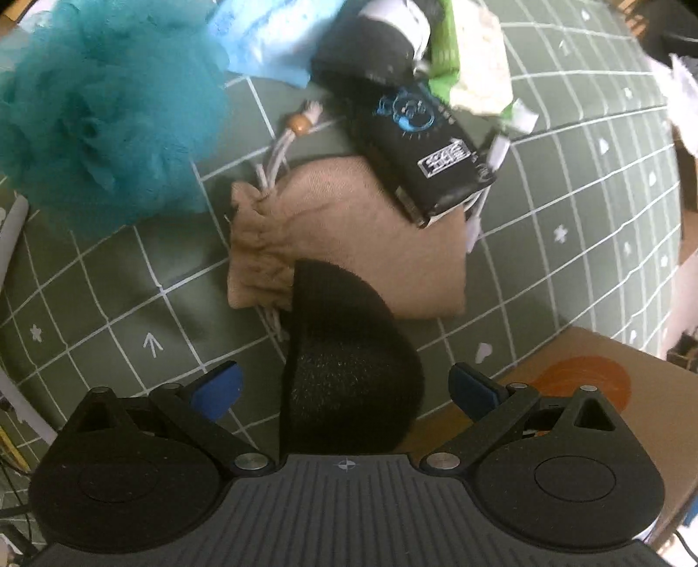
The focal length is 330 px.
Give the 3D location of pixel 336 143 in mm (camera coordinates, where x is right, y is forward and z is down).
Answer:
(-6, 189, -92)

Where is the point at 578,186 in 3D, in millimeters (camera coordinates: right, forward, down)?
(208, 224, -93)

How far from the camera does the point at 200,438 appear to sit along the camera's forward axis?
65 millimetres

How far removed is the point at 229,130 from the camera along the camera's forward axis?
17.7 cm

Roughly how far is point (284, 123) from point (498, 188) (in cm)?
15.7

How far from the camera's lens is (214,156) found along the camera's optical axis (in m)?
0.18

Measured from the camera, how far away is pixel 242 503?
46mm

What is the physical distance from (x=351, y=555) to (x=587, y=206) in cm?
31.6

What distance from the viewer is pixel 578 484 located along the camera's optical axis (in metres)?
0.04

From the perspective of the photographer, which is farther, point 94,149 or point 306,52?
point 306,52

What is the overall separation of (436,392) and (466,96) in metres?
0.22

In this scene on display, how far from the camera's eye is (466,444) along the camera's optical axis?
0.07 m

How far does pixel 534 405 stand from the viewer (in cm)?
7.9

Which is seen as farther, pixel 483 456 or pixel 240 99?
pixel 240 99

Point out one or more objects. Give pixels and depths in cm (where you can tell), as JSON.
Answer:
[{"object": "teal pouf", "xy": [105, 114], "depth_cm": 9.3}, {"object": "black sponge", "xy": [349, 362]}]

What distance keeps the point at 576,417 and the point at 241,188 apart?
18.1 cm

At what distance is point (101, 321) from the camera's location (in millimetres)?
182

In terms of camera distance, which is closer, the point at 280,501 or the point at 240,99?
the point at 280,501
